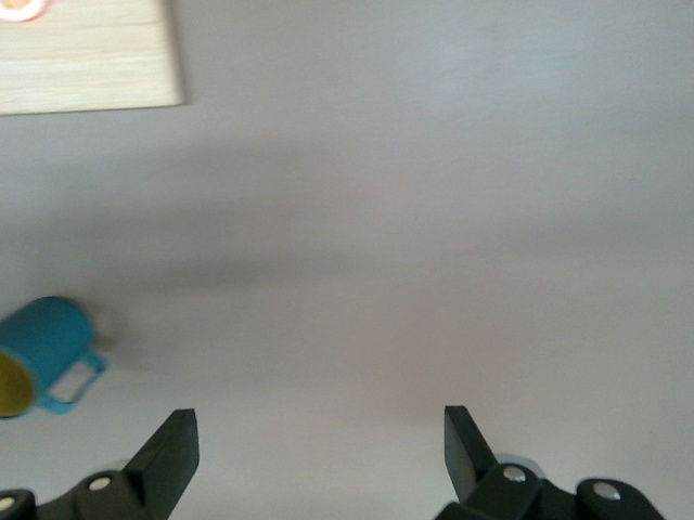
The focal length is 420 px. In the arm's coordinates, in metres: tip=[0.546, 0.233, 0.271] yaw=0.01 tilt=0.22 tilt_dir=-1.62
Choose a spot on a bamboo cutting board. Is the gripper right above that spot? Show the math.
Bamboo cutting board: at (90, 54)
Going straight down, the gripper lands at: (339, 232)
Gap right in the picture ≈ -0.202 m
Gap up in the picture ≈ 0.160 m
Picture right, in the arm's axes = (cos(yaw), sin(yaw)) = (cos(0.01), sin(0.01)) = (1.000, 0.010)
Picture up, in the arm's axes = (-sin(yaw), cos(yaw)) = (-0.010, 1.000)
Move = gap right * picture right + gap up * picture up = -0.202 * (1.000, 0.010) + 0.160 * (-0.010, 1.000) = (-0.204, 0.158) m
New position = tip + move = (0.546, 0.233) + (-0.204, 0.158) = (0.342, 0.391) m
Distance to move = sqrt((-0.204)^2 + 0.158^2) = 0.258 m
Lined up (within 0.02 m)? 0.258 >= 0.02, so no
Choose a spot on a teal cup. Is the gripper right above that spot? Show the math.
Teal cup: at (47, 336)
Going straight down, the gripper lands at: (339, 232)
Gap right in the picture ≈ -0.270 m
Gap up in the picture ≈ -0.080 m
Picture right, in the arm's axes = (cos(yaw), sin(yaw)) = (cos(0.01), sin(0.01)) = (1.000, 0.010)
Picture up, in the arm's axes = (-sin(yaw), cos(yaw)) = (-0.010, 1.000)
Move = gap right * picture right + gap up * picture up = -0.270 * (1.000, 0.010) + (-0.080) * (-0.010, 1.000) = (-0.269, -0.083) m
New position = tip + move = (0.546, 0.233) + (-0.269, -0.083) = (0.277, 0.150) m
Distance to move = sqrt((-0.269)^2 + (-0.083)^2) = 0.282 m
Lined up (within 0.02 m)? 0.282 >= 0.02, so no
